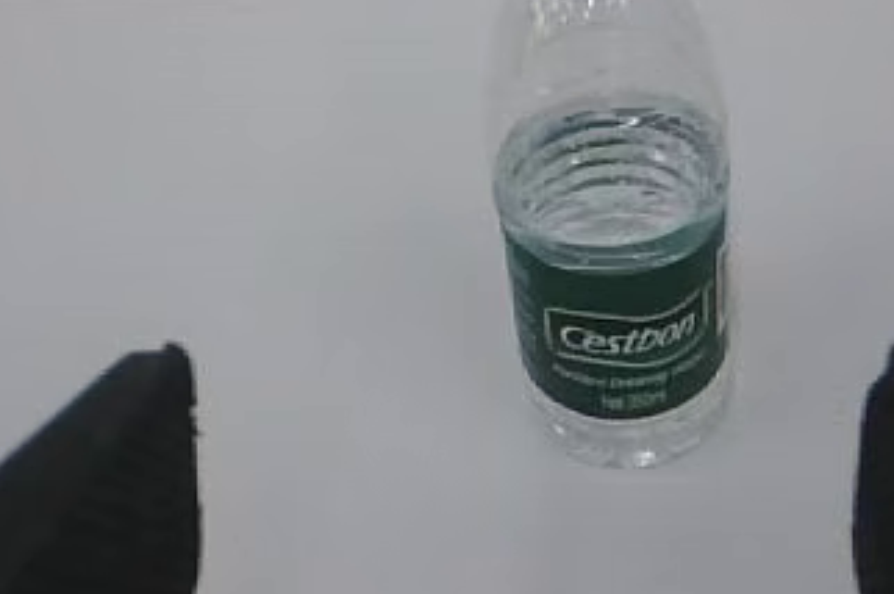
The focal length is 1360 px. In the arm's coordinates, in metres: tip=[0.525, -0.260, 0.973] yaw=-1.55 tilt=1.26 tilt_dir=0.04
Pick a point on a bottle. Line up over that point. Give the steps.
Bottle: at (612, 201)
Spot straight below the gripper: below the picture
Offset right in the picture ≈ 0.016 m
Offset up in the picture ≈ 0.155 m
Picture right, in the arm's axes = (cos(yaw), sin(yaw)) = (cos(-1.55), sin(-1.55)) = (0.021, -1.000)
Picture up, in the arm's axes = (-sin(yaw), cos(yaw)) = (1.000, 0.021)
Move = offset right × picture right + offset up × picture up = 0.016 × (0.021, -1.000) + 0.155 × (1.000, 0.021) = (0.155, -0.013) m
Target = tip + move = (0.525, -0.260) + (0.155, -0.013) = (0.680, -0.273) m
Length of the move = √(0.155² + (-0.013)²) = 0.156 m
Lined up already (within 0.02 m)? 0.156 ≥ 0.02, so no
